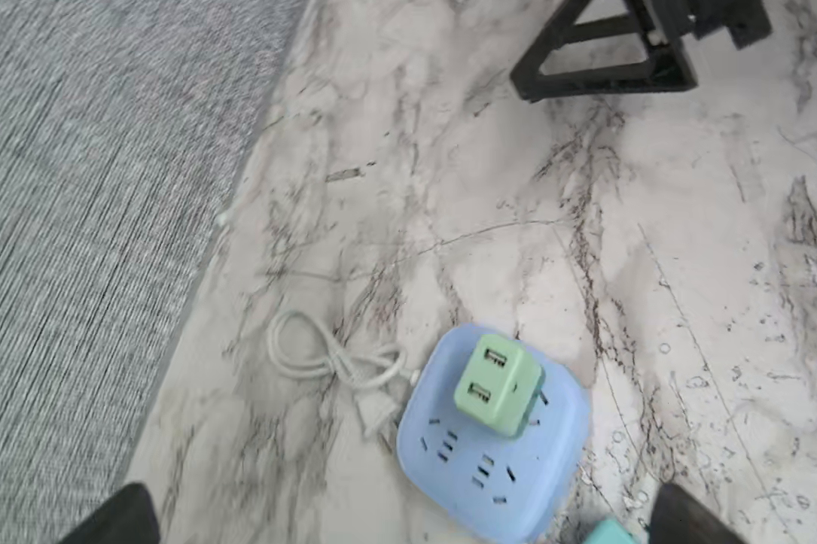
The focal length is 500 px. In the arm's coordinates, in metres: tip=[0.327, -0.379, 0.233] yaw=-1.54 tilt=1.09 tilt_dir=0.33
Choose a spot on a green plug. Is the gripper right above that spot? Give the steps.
Green plug: at (498, 395)
Where the gripper would land: (598, 536)
Offset right in the image ≈ -0.026 m
Offset up in the image ≈ 0.055 m
Image right, in the arm's axes = (cos(yaw), sin(yaw)) = (cos(-1.54), sin(-1.54)) = (0.031, -1.000)
Image up, in the arm's axes = (-sin(yaw), cos(yaw)) = (1.000, 0.031)
Move = offset right × image right + offset up × image up = -0.026 × (0.031, -1.000) + 0.055 × (1.000, 0.031) = (0.054, 0.028) m
New position = tip + move = (0.327, -0.379) + (0.054, 0.028) = (0.381, -0.351) m
Length of the move = √(0.054² + 0.028²) = 0.061 m
Lined up (within 0.02 m)? 0.061 ≥ 0.02, so no
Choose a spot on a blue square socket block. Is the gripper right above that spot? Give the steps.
Blue square socket block: at (493, 470)
Where the gripper would land: (598, 536)
Offset right in the image ≈ -0.049 m
Offset up in the image ≈ 0.030 m
Image right, in the arm's axes = (cos(yaw), sin(yaw)) = (cos(-1.54), sin(-1.54)) = (0.031, -1.000)
Image up, in the arm's axes = (-sin(yaw), cos(yaw)) = (1.000, 0.031)
Move = offset right × image right + offset up × image up = -0.049 × (0.031, -1.000) + 0.030 × (1.000, 0.031) = (0.028, 0.050) m
New position = tip + move = (0.327, -0.379) + (0.028, 0.050) = (0.355, -0.329) m
Length of the move = √(0.028² + 0.050²) = 0.057 m
Lined up (within 0.02 m)? 0.057 ≥ 0.02, so no
